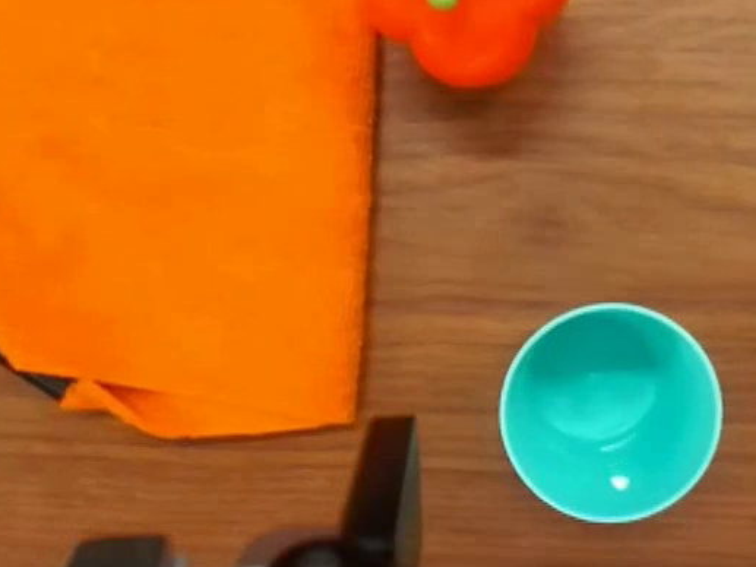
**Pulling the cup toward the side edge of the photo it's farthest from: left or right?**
left

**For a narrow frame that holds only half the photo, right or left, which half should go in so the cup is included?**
right

